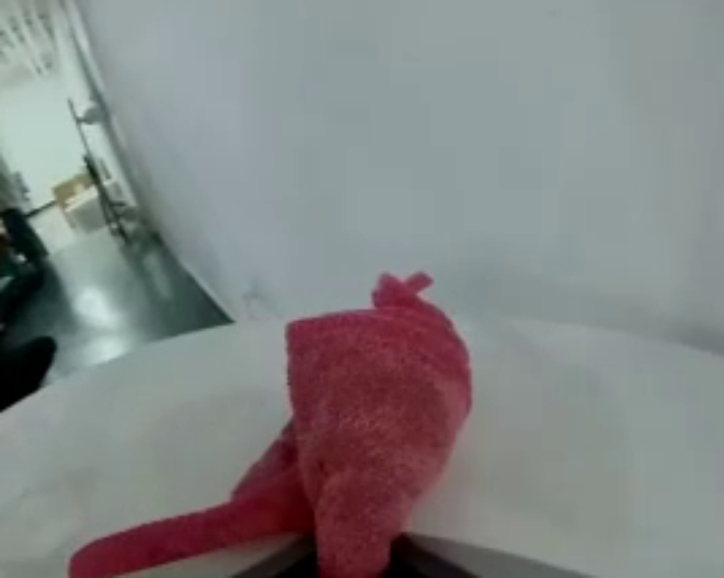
Question: Which one is farther, camera-wise: point (x=489, y=9) or point (x=711, y=223)?
Answer: Point (x=489, y=9)

Question: How far away does point (x=470, y=218) sit from the point where this was shot (m)?
Answer: 0.29 metres

Question: Report the depth difference of point (x=418, y=128) with respect to point (x=676, y=291). Answer in m.
Answer: 0.11 metres

Question: So how far away from us is point (x=90, y=1) in this picture (m)?
Answer: 1.09 metres

Question: What depth would a depth sensor at the camera report for point (x=356, y=565) (m)?
Answer: 0.08 metres

Question: What is the true 3D distance from point (x=470, y=218) to point (x=676, y=291) (m)?
Answer: 0.14 metres

